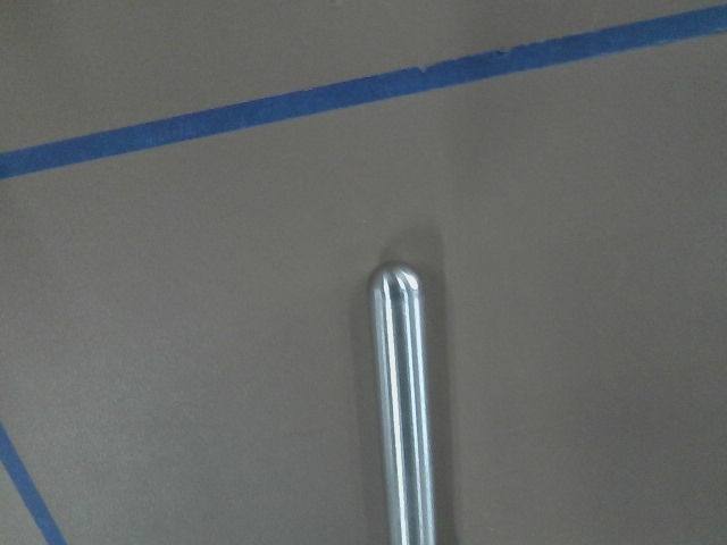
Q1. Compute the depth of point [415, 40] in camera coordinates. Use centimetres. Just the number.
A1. 20

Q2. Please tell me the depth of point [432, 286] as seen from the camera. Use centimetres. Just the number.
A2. 24

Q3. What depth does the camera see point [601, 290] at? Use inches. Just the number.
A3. 10

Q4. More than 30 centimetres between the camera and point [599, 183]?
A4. No

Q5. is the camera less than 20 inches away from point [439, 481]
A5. Yes

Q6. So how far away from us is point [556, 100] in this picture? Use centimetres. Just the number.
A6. 21

